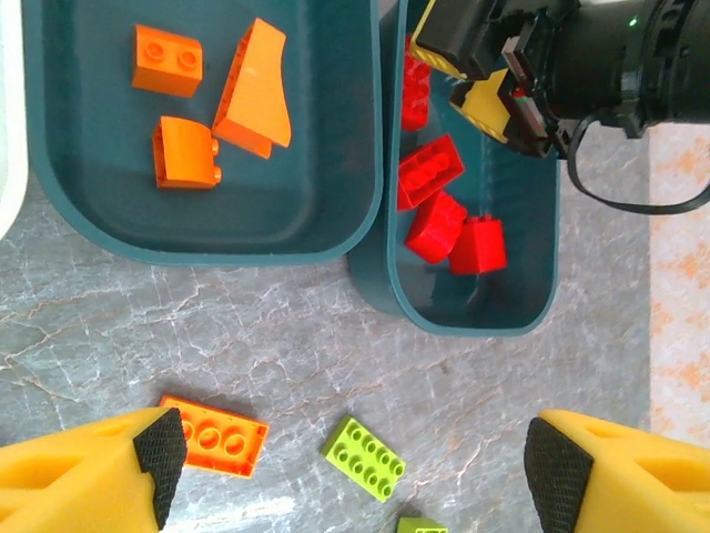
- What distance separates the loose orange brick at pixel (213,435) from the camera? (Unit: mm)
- 248 millimetres
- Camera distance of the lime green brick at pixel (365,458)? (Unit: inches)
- 11.9 inches
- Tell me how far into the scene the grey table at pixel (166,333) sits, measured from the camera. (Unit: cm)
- 24.6 centimetres
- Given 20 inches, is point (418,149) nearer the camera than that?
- yep
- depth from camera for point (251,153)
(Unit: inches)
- 10.8 inches
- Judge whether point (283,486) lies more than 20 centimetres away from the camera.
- yep
